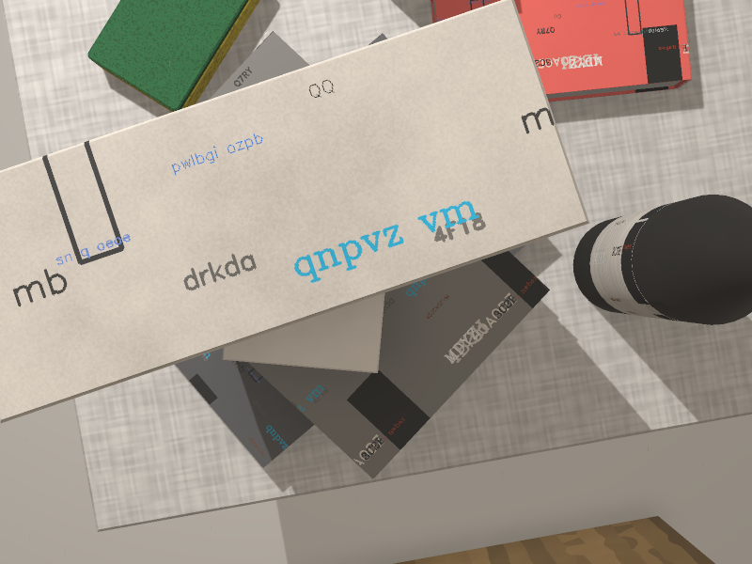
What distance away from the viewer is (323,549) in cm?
110.8

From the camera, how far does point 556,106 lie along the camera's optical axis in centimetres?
50.2

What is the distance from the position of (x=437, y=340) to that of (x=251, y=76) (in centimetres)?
18.6

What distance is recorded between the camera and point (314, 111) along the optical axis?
0.643ft

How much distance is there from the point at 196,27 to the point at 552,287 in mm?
270

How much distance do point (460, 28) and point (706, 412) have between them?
0.39m

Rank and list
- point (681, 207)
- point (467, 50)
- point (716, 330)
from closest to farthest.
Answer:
point (467, 50), point (681, 207), point (716, 330)

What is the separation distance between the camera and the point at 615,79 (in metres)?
0.48

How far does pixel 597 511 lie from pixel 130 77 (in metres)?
0.90

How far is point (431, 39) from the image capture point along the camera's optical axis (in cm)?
19.6

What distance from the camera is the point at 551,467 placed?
3.634ft

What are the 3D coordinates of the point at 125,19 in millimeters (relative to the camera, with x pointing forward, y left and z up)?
(476, 150, 158)

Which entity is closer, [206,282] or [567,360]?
[206,282]

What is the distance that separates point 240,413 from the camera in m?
0.48

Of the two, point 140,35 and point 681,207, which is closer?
point 681,207

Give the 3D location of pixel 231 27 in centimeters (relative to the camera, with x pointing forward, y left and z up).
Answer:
(48.1, 8.7, 15.4)

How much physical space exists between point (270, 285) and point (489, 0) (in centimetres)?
34.2

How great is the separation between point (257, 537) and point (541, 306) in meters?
0.75

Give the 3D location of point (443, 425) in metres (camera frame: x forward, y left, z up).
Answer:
(0.502, -0.043, -0.091)

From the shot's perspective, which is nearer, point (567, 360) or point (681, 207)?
point (681, 207)

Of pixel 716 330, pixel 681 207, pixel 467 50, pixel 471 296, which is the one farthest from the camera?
pixel 716 330

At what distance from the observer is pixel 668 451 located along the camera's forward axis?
1.11 metres

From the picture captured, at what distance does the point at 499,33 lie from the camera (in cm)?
19.6
